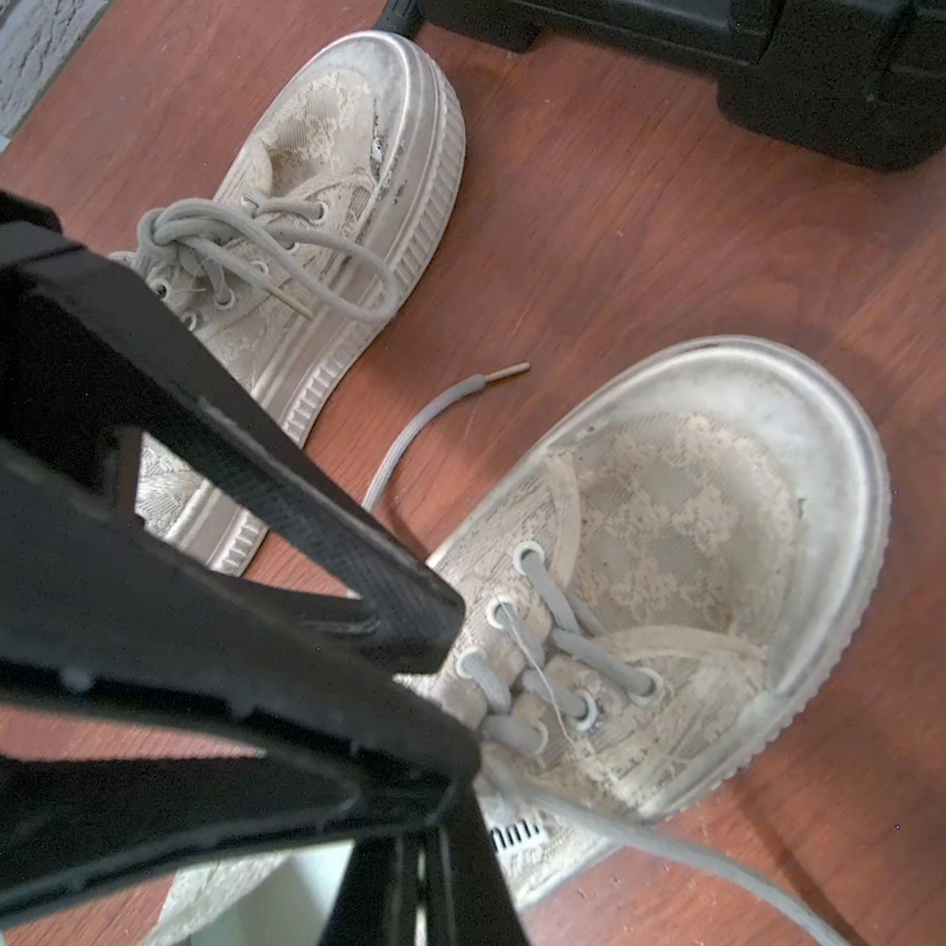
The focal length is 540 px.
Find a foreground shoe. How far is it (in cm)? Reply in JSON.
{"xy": [661, 568], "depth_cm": 13.9}
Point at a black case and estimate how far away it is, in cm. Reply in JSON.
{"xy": [860, 78], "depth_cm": 15.3}
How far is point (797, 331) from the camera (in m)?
0.18
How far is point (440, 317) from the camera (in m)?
0.23
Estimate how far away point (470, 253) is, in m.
0.23
